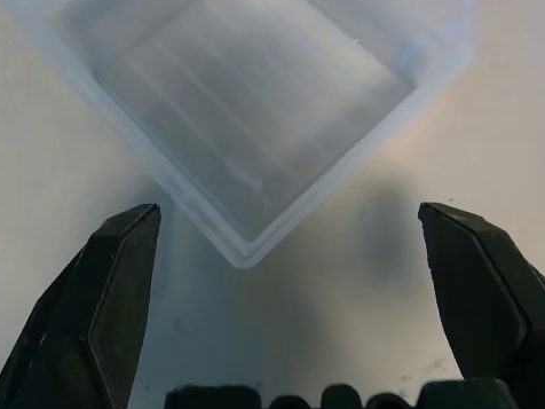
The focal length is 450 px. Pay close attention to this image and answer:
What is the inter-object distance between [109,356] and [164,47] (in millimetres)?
121

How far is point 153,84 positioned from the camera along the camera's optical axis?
0.162 m

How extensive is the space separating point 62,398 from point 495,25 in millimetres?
181

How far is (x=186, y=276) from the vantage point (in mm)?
143

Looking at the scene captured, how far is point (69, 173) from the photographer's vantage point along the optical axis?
0.501 ft

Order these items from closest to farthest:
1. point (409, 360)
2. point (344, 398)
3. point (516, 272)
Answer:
point (344, 398)
point (516, 272)
point (409, 360)

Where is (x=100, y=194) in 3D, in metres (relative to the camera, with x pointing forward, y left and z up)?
(0.150, 0.058, 0.004)

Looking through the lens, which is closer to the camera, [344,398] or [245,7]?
[344,398]

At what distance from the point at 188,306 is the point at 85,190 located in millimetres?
53

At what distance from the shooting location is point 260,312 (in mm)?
139

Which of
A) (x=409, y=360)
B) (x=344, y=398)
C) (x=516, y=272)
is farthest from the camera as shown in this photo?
(x=409, y=360)

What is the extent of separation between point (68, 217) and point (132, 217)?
4.9 centimetres

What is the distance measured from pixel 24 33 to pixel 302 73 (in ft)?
0.367

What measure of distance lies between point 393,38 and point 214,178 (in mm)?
83

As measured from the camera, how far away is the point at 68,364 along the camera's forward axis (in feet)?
0.245

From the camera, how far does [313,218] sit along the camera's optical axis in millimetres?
149

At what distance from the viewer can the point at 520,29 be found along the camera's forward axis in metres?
0.168

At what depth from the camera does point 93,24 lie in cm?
16.9

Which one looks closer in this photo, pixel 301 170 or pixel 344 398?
pixel 344 398

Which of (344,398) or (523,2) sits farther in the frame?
(523,2)

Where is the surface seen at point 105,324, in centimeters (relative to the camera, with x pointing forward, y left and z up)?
(8.4, 3.1, -2.3)

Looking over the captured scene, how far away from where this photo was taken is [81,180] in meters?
0.152

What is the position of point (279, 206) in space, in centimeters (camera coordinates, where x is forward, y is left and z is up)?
(14.8, -0.2, -0.1)
